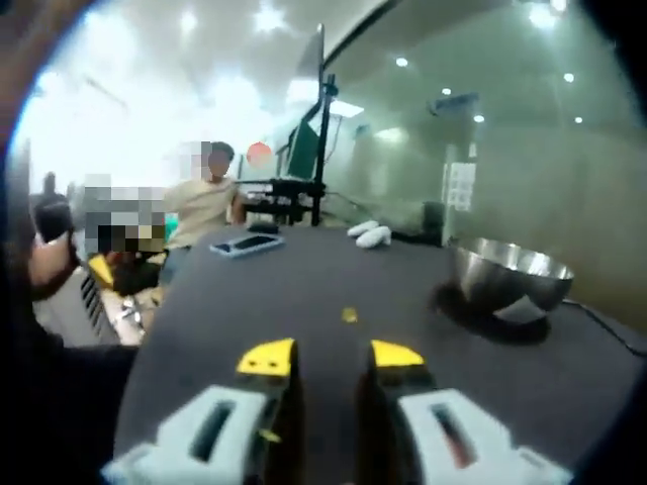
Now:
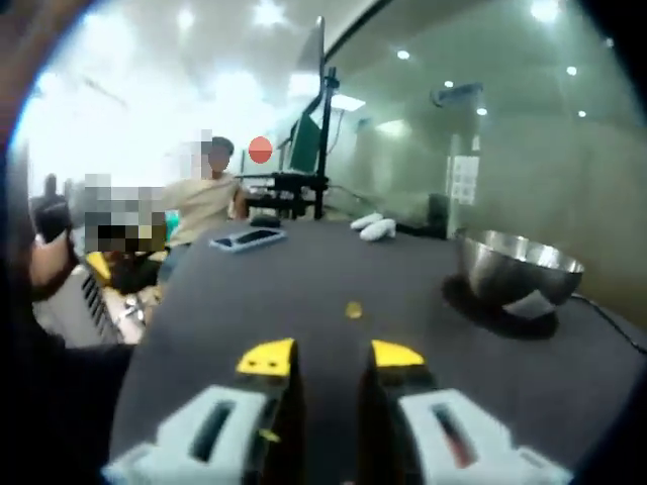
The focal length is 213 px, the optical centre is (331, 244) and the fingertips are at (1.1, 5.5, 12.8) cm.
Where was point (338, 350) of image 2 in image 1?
[337, 350]
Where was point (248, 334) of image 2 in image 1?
[247, 337]
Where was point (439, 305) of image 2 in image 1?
[433, 310]
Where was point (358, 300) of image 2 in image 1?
[353, 306]
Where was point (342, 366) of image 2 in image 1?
[341, 366]
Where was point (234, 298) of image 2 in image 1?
[233, 302]
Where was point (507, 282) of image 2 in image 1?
[499, 288]
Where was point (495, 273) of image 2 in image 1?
[487, 280]
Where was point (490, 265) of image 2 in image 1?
[482, 272]
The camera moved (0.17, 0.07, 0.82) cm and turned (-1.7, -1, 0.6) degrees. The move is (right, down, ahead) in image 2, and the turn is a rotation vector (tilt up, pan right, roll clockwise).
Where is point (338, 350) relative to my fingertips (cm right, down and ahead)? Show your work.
Same point in image 1: (337, 350)
Lens distortion: small
Corrected for the turn = (337, 350) rotated by (1.7, 1, -0.6) degrees = (342, 342)
Parallax in y = 342 − 350 = -8 px, too small to triangulate
Depth ≈ 15.7 cm
Right of the camera ≈ 0.5 cm
Down from the camera ≈ 8.5 cm
Offset = (right, down, depth) − fingertips = (0.5, 8.5, 15.7) − (1.1, 5.5, 12.8) = (-0.6, 3.0, 2.9) cm
Is that point where the fingertips would close? no
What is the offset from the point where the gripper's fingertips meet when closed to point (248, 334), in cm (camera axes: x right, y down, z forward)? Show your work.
Same point in image 1: (247, 337)
Lens distortion: too large to triangulate
Depth ≈ 16.1 cm
Right of the camera ≈ -7.1 cm
Down from the camera ≈ 7.7 cm
Offset = (right, down, depth) − fingertips = (-7.1, 7.7, 16.1) − (1.1, 5.5, 12.8) = (-8.2, 2.2, 3.3) cm
Is that point where the fingertips would close? no
